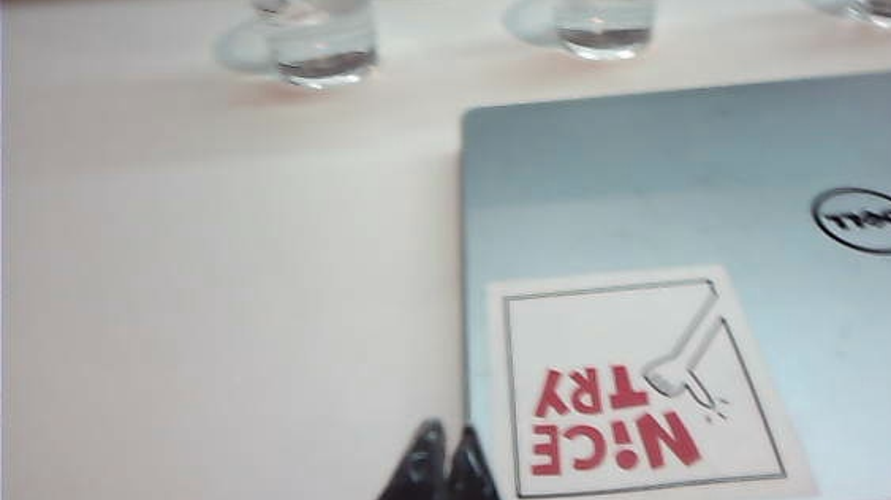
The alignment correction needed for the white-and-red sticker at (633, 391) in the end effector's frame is 0.04 m to the right and 0.09 m down.
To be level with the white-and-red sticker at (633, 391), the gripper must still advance 0.10 m.
